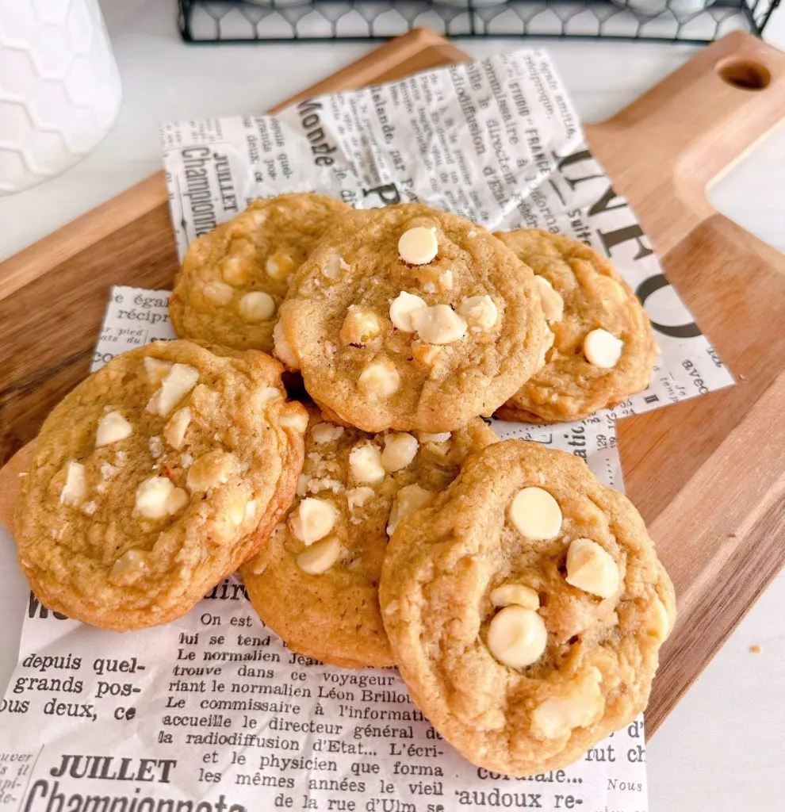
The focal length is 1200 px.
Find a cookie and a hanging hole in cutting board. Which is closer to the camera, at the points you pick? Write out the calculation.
Cookie: at (525, 608), depth ~ 26.7 cm
Hanging hole in cutting board: at (744, 74), depth ~ 42.3 cm
Compare the depths: 26.7 < 42.3
Closer: cookie
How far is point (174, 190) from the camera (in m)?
0.380
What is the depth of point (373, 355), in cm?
29.4
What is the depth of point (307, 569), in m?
0.287
